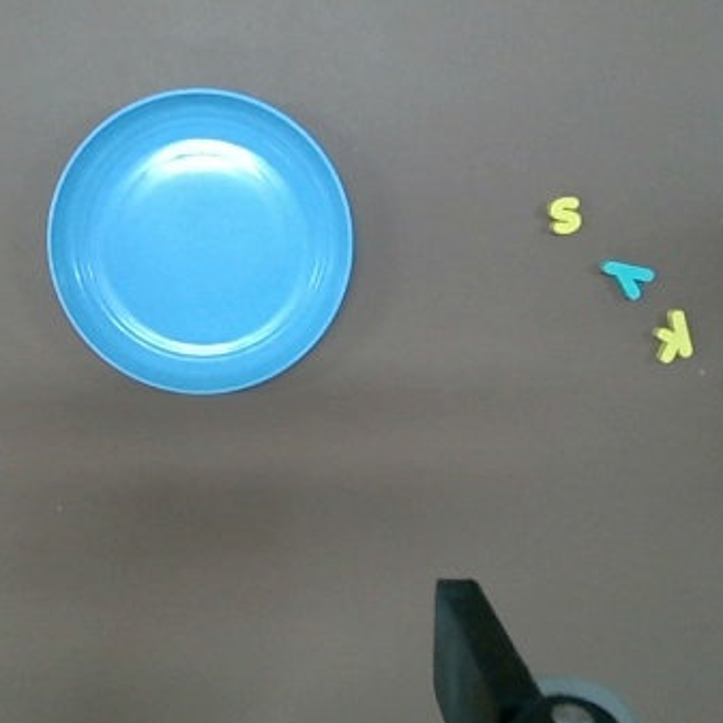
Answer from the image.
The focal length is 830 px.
[INFO] TCP vertical move in camera frame for the blue plate at column 198, row 222: up
[INFO] forward gap from the fingertips along the tool axis to the blue plate at column 198, row 222: 40 centimetres
